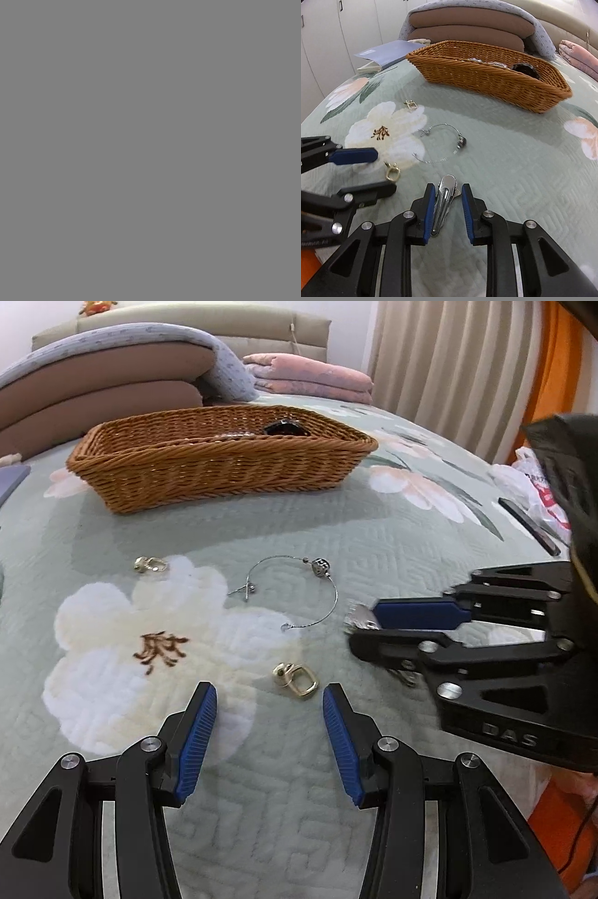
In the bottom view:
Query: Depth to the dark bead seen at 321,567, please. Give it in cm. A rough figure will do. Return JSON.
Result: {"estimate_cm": 18}
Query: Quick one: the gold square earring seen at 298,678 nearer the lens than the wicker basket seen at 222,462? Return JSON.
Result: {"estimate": true}
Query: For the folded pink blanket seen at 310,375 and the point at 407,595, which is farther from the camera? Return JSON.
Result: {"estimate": "folded pink blanket seen at 310,375"}
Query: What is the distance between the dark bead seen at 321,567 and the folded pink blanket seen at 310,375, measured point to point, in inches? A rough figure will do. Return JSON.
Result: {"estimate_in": 53}
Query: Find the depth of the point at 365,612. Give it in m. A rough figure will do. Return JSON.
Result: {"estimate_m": 0.16}
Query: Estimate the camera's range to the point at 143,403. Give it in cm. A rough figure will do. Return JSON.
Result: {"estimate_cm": 45}
